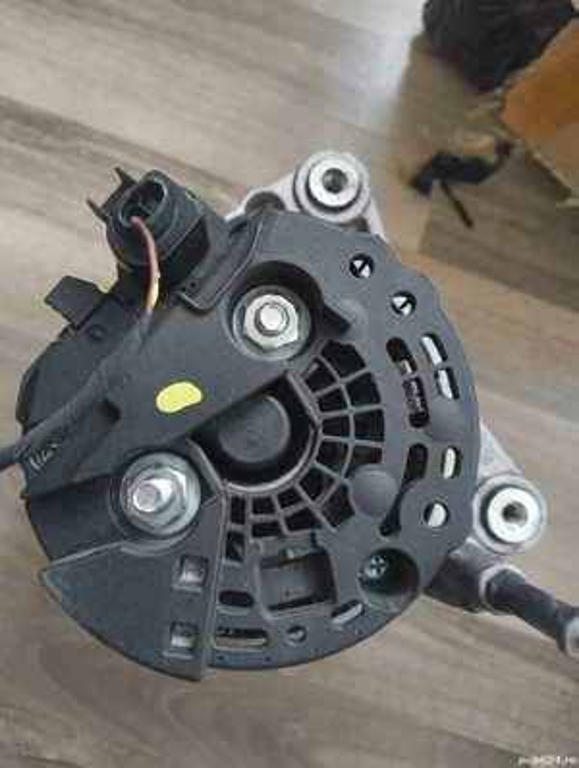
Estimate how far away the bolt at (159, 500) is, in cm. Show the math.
Edge pixels: (160, 453), (161, 536)
Real size ≈ 2.2 cm
Size in the image = √((161 − 160)² + (536 − 453)²) = 83 px
Focal length ≈ 530 px
Distance = focal length × real size / size in the image = 530 × 2.2 / 83 = 14.0 cm
